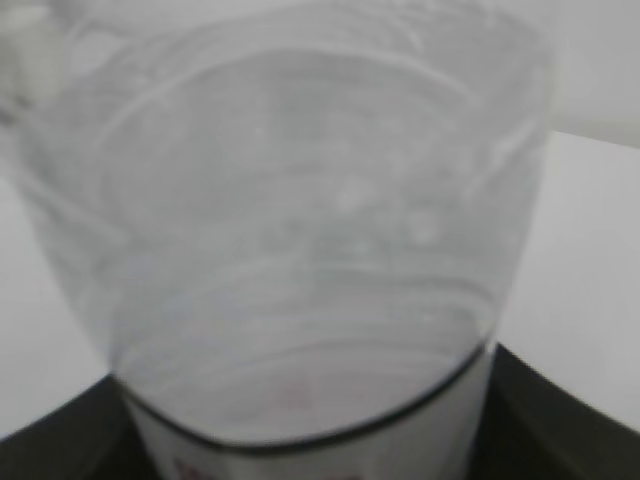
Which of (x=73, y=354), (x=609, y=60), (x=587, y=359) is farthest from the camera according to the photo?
(x=609, y=60)

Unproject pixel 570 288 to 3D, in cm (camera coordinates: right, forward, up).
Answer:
(10.9, 21.7, -2.9)

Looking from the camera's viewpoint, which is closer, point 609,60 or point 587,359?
point 587,359

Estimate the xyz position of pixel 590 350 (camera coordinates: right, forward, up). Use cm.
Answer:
(10.4, 19.1, -5.0)

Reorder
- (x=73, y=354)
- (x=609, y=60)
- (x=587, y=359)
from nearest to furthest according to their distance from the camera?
(x=587, y=359) < (x=73, y=354) < (x=609, y=60)

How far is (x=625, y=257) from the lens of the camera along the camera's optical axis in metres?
0.226

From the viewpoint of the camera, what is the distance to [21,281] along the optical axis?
289 mm

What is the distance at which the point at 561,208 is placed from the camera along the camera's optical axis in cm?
26.0

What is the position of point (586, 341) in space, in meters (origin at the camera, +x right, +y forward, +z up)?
(0.104, 0.195, -0.047)

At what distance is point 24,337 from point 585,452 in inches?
10.37

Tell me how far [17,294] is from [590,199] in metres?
0.320

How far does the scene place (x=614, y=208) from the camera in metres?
0.253

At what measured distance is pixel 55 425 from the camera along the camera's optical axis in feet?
0.231

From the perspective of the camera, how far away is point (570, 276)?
22.2cm

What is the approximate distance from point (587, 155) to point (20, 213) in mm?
381

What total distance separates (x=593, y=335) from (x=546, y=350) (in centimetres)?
2.0

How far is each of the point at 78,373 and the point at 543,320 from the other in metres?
0.206

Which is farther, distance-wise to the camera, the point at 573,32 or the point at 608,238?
the point at 573,32

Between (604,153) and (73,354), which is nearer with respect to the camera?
(73,354)

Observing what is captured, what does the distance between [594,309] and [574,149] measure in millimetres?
132

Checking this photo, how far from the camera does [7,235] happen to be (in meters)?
0.333

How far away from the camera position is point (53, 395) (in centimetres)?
21.7

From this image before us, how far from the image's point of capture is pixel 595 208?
256mm
